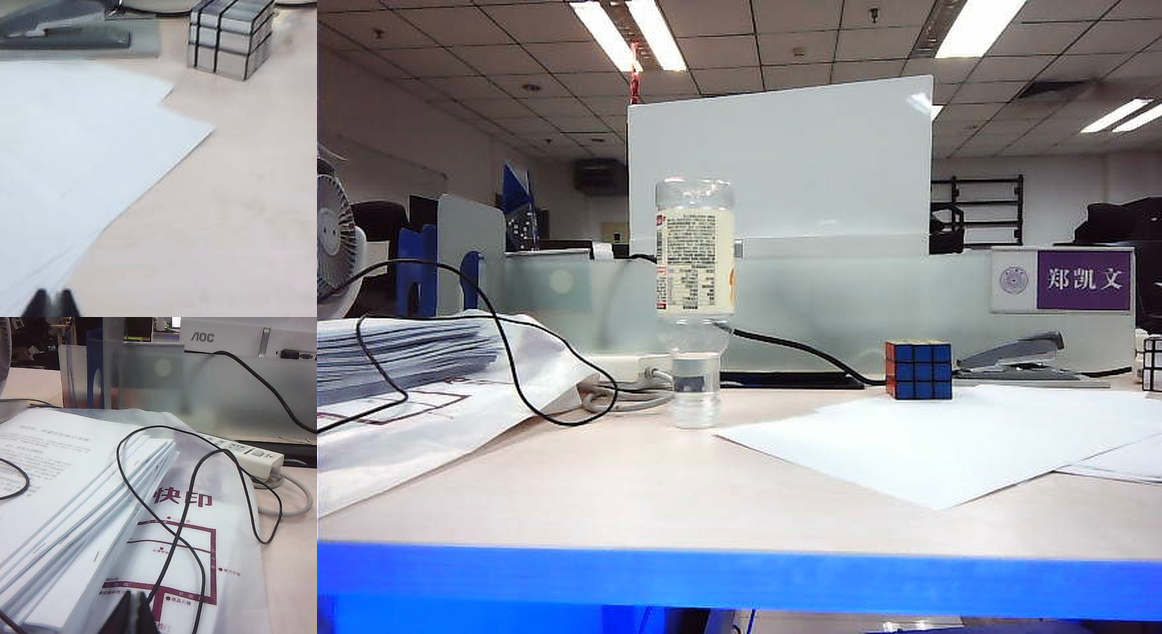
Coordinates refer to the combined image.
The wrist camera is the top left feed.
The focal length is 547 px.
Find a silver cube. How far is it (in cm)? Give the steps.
Pixel: (231, 33)
Edges: (188, 27), (271, 41)
Apparent span = √((271 - 188)² + (41 - 27)²) = 84 px
Real span ≈ 7.7 cm
Distance = focal length · real span / apparent span = 547 · 7.7 / 84 = 50.1 cm
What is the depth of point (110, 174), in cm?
37.3
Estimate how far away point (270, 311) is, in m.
0.274
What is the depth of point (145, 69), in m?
0.503
